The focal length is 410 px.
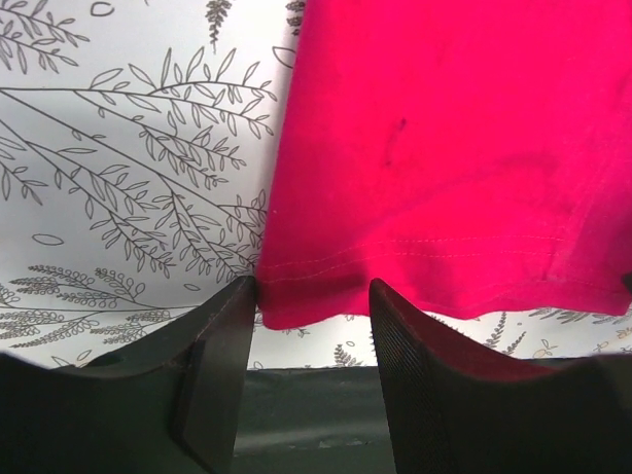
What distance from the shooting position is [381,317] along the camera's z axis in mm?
119

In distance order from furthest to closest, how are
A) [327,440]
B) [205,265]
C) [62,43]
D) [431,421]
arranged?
[327,440] > [205,265] > [62,43] > [431,421]

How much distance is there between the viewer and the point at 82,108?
0.341 feet

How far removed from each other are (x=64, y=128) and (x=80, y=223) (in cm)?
3.0

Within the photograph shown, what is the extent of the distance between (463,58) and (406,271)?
7.8 cm

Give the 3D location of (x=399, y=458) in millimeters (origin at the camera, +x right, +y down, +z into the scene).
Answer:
(20, 53, 95)

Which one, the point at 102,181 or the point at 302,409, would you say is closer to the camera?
the point at 102,181

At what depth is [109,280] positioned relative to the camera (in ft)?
0.439

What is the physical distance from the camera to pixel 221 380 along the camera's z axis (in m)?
0.100

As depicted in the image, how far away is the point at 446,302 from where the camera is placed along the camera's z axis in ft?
0.547

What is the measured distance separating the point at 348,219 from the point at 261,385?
0.312ft

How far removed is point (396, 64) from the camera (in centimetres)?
11.6

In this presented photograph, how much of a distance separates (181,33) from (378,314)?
0.094m

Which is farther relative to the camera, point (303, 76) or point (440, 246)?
point (440, 246)

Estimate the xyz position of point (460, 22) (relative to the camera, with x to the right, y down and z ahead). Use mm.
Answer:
(41, -61, 114)

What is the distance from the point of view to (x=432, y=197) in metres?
0.145

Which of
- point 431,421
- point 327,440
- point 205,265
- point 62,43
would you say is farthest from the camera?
point 327,440

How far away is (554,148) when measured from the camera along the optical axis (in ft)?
0.459

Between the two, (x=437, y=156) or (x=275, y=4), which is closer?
(x=275, y=4)

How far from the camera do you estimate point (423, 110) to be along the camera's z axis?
4.96 inches

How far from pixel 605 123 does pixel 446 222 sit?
64mm

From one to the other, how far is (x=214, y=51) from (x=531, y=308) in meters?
0.177

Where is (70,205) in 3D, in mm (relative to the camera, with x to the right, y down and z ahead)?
(-72, -9, 117)
